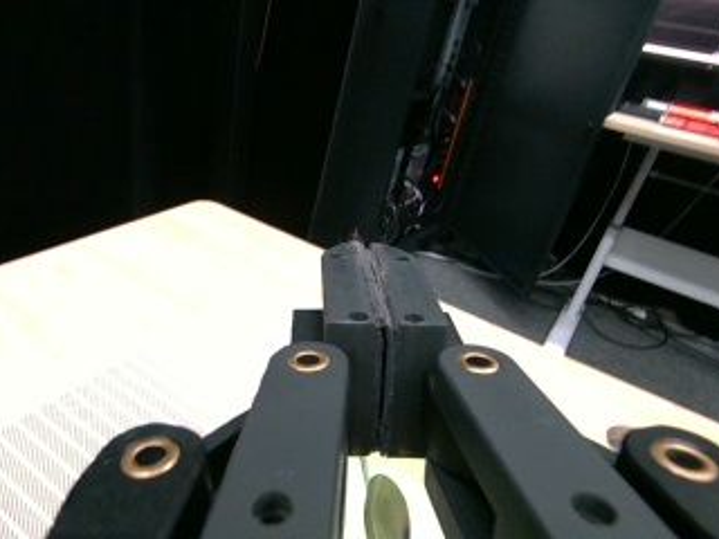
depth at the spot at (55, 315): 1.3 ft
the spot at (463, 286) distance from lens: 6.2 ft
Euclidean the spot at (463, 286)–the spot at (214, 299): 5.0 ft
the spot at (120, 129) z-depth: 3.8 ft
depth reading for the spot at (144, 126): 4.0 ft
